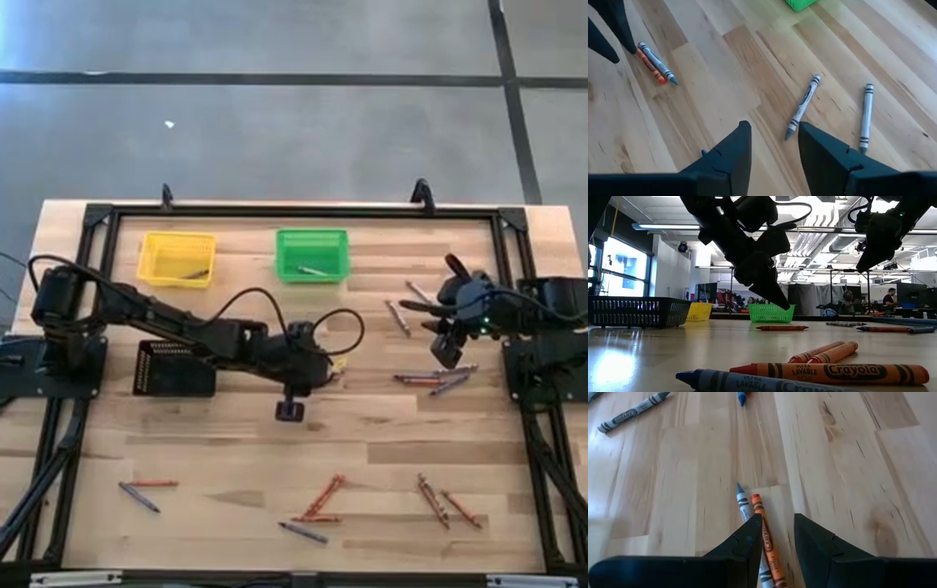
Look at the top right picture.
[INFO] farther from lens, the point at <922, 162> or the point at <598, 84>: the point at <598, 84>
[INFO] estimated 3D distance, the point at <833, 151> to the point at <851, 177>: 0.015 m
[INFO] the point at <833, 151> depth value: 0.073 m
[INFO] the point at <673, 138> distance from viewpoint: 0.251 m
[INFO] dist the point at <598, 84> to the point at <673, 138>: 0.139 m
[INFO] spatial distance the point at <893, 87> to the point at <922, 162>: 0.090 m
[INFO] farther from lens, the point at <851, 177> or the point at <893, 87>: the point at <893, 87>
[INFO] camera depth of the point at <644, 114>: 0.262 m
